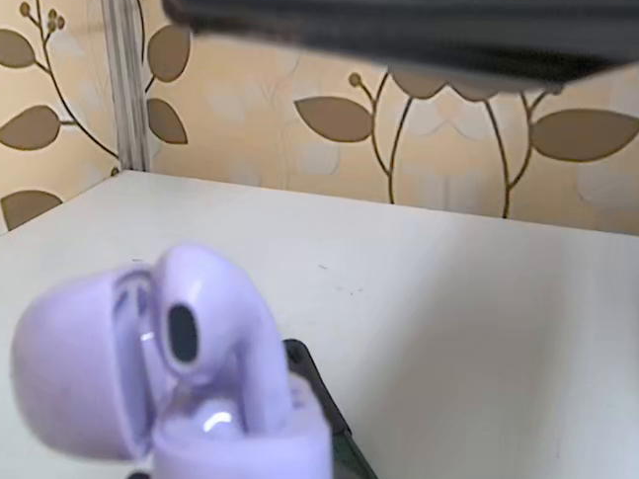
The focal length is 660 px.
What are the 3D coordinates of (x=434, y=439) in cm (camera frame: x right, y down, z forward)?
(6.8, 11.5, 45.5)

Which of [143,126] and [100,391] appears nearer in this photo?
[100,391]

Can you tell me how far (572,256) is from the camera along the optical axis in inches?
26.26

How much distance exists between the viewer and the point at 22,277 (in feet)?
2.175

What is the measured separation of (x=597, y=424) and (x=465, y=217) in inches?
12.31

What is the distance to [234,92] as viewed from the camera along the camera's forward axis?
904mm

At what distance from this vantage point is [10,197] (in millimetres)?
797

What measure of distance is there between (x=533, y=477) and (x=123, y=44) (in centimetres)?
75.5

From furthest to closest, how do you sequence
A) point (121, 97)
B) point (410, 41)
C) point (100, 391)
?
point (121, 97), point (410, 41), point (100, 391)

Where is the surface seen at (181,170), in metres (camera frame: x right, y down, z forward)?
(-0.216, -0.102, 0.990)

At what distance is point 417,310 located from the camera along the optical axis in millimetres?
589

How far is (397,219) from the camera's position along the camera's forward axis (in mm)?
758

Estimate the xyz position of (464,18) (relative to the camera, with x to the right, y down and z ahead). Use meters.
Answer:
(0.020, -0.030, 0.096)

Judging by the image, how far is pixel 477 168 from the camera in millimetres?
808

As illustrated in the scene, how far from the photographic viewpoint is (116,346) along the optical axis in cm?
7.4

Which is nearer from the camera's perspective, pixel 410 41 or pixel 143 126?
pixel 410 41

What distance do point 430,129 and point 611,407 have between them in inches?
16.01

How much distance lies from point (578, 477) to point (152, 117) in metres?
0.745

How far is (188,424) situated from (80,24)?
907 millimetres

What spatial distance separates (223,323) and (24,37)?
832mm

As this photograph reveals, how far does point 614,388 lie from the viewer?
498 millimetres

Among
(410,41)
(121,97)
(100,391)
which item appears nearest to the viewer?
(100,391)
